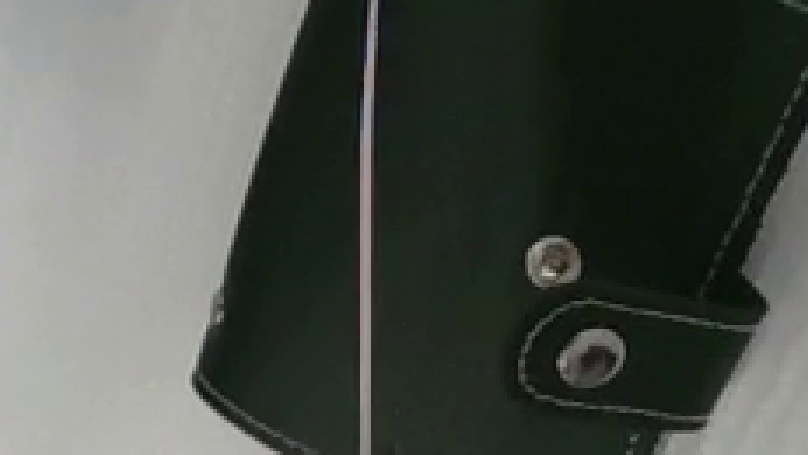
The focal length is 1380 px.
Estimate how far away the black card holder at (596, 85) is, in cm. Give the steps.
True span ≈ 8.3 cm
Edges: (275, 114), (760, 314)
Span in pixels = √((760 - 275)² + (314 - 114)²) = 525 px
Depth = focal length · true span / span in pixels = 1380 · 8.3 / 525 = 21.8 cm
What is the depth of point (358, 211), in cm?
22.0
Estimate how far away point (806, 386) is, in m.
0.212
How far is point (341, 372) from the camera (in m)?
0.228
